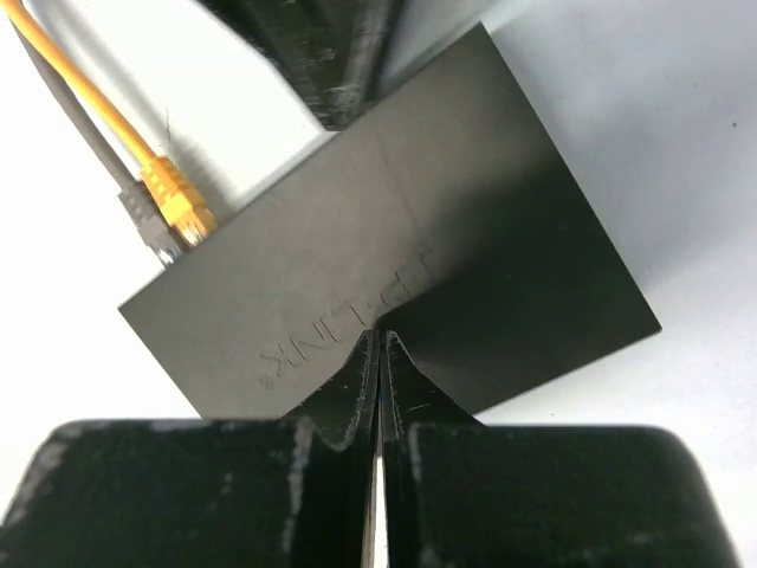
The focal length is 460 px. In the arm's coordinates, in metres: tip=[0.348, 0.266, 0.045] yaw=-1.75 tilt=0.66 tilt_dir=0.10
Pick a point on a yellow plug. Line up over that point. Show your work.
Yellow plug: pixel (180, 201)
Where the gripper would land: (395, 315)
Error right in the image: about -0.072 m
Error up in the image: about 0.044 m
Image right, in the arm's axes = (cos(yaw), sin(yaw)) = (cos(-1.75), sin(-1.75)) = (-0.178, -0.984)
Image up, in the arm's axes = (-sin(yaw), cos(yaw)) = (0.984, -0.178)
Move = error right * image right + error up * image up = -0.072 * (-0.178, -0.984) + 0.044 * (0.984, -0.178) = (0.056, 0.063) m
Goal = tip + move = (0.348, 0.266) + (0.056, 0.063) = (0.404, 0.329) m
Distance to move = sqrt(0.056^2 + 0.063^2) = 0.084 m
Lined up to begin with (within 0.02 m)? 0.084 >= 0.02, so no
